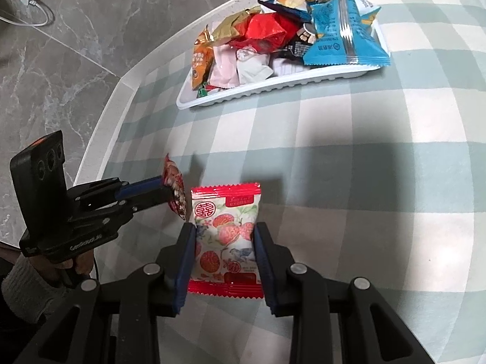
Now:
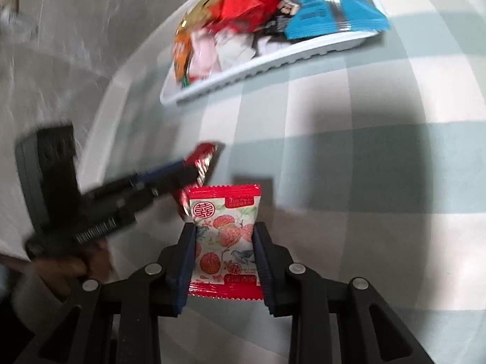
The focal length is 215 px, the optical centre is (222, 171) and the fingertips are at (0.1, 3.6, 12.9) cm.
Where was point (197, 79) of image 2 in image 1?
[215, 89]
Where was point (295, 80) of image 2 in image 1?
[306, 100]
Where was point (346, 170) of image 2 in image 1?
[347, 176]
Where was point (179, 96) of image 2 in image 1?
[196, 102]
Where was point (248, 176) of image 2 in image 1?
[258, 177]
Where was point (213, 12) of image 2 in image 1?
[239, 31]
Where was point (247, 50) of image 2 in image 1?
[266, 69]
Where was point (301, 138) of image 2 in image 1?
[309, 148]
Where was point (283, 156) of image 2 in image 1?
[292, 162]
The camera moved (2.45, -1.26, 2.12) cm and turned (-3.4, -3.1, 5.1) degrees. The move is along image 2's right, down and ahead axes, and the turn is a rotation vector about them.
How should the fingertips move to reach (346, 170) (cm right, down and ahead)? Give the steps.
Same point in image 1: (347, 176)
Lens distortion: significant, but it mostly cancels in the depth
With the camera's turn undone = (347, 176) rotated by (3.4, 3.1, -5.1) degrees = (363, 151)
Disparity in y = 151 - 170 = -19 px
Pixels from centre = 151 - 171 = -20 px
Depth = (focal length · move down - pixels from centre · move ahead) / disparity = (215 · (-1.26) - (-20) · 2.12) / (-19) = (-270.9 - (-42.4)) / (-19) = -228.5 / (-19) = 12.0 cm
Right of the camera ≈ 7.9 cm
Down from the camera ≈ -0.1 cm
Offset = (right, down, depth) - fingertips = (7.9, -0.1, 12.0) - (0.1, 3.6, 12.9) = (7.8, -3.7, -0.9) cm
If I closed now, would that point be between the fingertips? no
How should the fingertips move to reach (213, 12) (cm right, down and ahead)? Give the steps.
Same point in image 1: (239, 31)
Lens distortion: too large to triangulate
Depth ≈ 17.1 cm
Right of the camera ≈ -0.9 cm
Down from the camera ≈ -16.0 cm
Offset = (right, down, depth) - fingertips = (-0.9, -16.0, 17.1) - (0.1, 3.6, 12.9) = (-1.0, -19.6, 4.2) cm
If I closed now, would that point be between the fingertips? no
